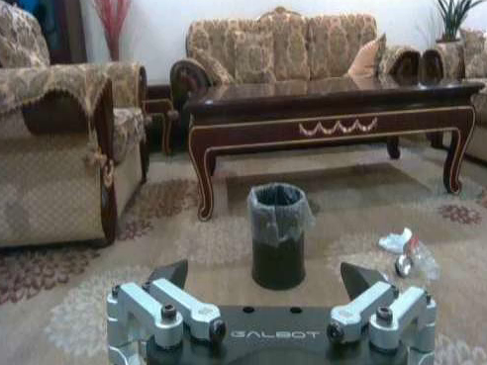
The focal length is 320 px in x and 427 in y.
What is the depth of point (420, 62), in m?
2.899
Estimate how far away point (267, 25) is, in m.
3.394
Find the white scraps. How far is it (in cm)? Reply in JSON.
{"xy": [397, 242], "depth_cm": 143.2}
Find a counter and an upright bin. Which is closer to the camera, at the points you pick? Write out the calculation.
Counter: at (329, 114), depth ≈ 177.5 cm
Upright bin: at (278, 234), depth ≈ 119.6 cm
Depths: 119.6 < 177.5
Answer: upright bin
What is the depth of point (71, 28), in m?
3.221
